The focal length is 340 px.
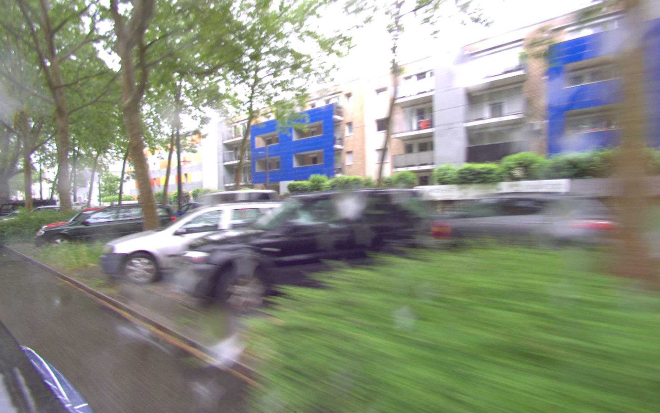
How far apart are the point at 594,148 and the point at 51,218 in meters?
23.8

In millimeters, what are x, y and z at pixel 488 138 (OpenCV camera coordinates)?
(11248, -4442, 23517)

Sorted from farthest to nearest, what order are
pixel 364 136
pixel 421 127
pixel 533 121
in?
pixel 364 136 → pixel 421 127 → pixel 533 121

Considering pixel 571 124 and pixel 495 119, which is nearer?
pixel 571 124

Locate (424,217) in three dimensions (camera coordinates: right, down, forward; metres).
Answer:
(1.58, 0.19, 5.44)

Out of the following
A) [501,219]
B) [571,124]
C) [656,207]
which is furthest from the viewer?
[571,124]

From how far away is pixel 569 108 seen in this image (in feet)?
71.6

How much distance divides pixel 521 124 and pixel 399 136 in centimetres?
937

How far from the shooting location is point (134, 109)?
9795mm

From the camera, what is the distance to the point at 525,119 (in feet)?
77.0

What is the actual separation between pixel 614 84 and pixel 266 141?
37.4 m

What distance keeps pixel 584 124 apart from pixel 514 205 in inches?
708

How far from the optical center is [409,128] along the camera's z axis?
2826cm

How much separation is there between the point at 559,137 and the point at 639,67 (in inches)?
838

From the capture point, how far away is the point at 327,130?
109 feet

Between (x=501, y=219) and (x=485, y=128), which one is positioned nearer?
(x=501, y=219)

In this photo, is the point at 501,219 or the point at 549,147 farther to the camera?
the point at 549,147

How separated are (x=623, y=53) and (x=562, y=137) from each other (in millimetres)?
21177

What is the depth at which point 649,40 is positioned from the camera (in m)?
3.14

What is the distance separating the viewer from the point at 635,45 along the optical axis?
10.6 ft

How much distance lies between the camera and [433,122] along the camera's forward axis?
86.0 ft

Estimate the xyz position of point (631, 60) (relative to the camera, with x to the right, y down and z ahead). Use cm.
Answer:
(289, -132, 323)

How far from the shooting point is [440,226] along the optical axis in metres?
5.54
